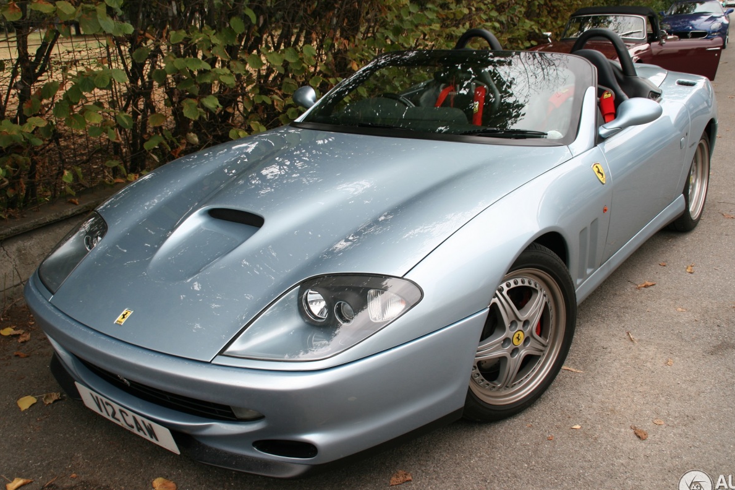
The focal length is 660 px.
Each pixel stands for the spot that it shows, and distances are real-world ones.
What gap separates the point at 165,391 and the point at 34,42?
8.52 feet

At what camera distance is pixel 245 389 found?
5.89ft

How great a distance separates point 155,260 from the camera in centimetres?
226

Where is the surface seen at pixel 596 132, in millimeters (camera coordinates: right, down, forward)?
(1004, -495, 2894)

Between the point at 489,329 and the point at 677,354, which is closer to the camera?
the point at 489,329

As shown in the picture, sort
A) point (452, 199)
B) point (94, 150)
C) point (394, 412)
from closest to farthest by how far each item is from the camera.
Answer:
point (394, 412), point (452, 199), point (94, 150)

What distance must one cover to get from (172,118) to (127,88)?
474 millimetres

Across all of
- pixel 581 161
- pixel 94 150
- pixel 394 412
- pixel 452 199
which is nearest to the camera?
pixel 394 412

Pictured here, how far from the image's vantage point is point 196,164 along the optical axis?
9.77 ft

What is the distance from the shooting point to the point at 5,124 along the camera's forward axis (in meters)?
3.20

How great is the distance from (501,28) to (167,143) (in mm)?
5616

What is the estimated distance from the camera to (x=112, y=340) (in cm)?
201

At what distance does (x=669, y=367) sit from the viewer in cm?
282

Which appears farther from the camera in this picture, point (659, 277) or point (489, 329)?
point (659, 277)

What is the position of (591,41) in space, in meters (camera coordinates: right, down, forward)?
(3.07, -2.80, 9.06)

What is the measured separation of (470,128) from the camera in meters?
2.93

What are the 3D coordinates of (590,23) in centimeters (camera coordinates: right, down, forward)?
(312, -309, 923)

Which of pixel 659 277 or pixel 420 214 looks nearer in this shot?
pixel 420 214

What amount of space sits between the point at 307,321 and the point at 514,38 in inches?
305

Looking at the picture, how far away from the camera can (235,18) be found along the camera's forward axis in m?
4.15

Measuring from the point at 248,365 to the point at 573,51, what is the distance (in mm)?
3094

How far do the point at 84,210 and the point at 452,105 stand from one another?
7.59 ft

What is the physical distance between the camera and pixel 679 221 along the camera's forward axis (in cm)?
427
